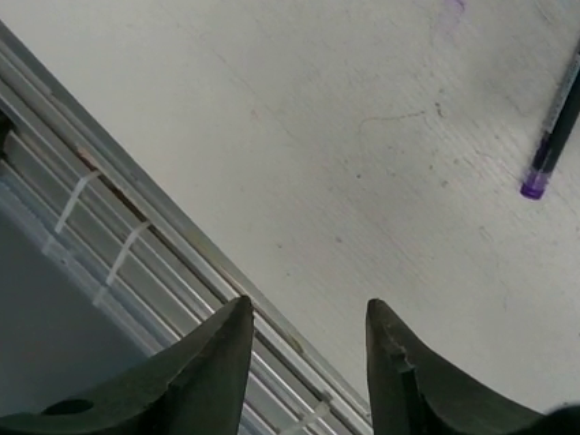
[request] I'd like the distance from the camera to point 214,47.
[reply] roughly 26.9cm
[request] am i right that point 47,167 is further from camera than point 397,424
[reply] yes
[request] i need the depth for point 25,367
[reply] roughly 51.5cm
[request] Depth to point 103,201, please.
[reply] roughly 36.7cm
[request] please estimate depth for point 487,145
[reply] roughly 22.4cm
[request] Please report the distance between the lens and point 41,134.
[reply] roughly 36.9cm
